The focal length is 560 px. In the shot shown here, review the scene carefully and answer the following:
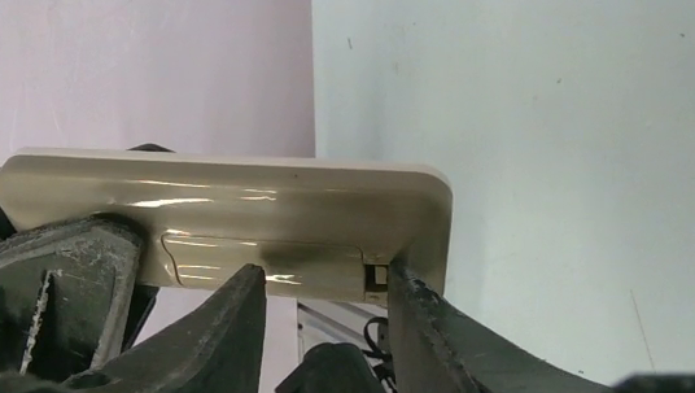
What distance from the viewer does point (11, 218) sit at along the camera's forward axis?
0.160 metres

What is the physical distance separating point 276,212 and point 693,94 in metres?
0.263

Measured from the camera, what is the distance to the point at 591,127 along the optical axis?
36.0 cm

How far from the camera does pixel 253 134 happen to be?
713mm

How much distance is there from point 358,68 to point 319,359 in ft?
1.012

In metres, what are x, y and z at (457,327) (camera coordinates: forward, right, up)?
(0.099, 0.019, -0.023)

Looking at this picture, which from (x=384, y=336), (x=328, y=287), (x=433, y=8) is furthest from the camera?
(x=384, y=336)

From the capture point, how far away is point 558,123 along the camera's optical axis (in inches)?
15.01

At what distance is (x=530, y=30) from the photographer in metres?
0.398

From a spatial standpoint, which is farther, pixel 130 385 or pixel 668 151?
pixel 668 151

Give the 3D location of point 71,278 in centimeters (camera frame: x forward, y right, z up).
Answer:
(15.5, -7.9, -2.3)

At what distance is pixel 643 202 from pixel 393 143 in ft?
0.843

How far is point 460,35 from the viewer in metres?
0.458

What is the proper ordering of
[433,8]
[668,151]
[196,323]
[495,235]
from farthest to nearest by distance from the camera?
[433,8] > [495,235] > [668,151] > [196,323]

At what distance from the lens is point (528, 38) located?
39.9 cm

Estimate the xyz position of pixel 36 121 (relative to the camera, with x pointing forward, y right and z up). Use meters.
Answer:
(0.588, -0.335, 0.081)

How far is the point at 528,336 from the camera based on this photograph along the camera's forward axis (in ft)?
1.354

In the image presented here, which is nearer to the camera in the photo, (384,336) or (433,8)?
(433,8)

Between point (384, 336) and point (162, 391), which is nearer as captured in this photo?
point (162, 391)

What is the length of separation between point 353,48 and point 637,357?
1.318 feet

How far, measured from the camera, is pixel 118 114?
63.0cm

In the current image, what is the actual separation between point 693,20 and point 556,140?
10.6 cm

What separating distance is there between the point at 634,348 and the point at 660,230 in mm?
75
